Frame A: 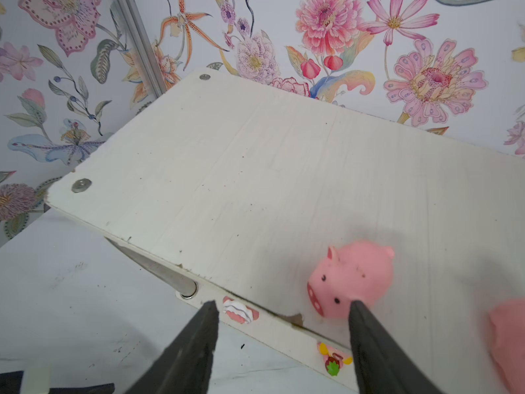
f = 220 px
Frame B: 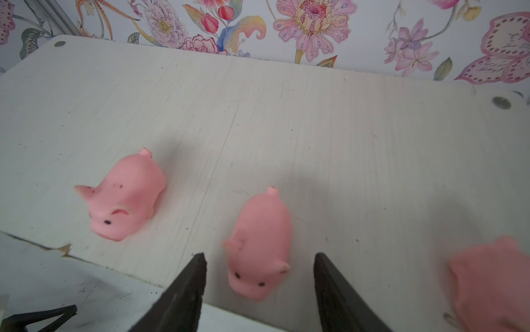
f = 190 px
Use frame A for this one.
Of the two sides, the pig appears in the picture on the right.
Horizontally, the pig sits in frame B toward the left.
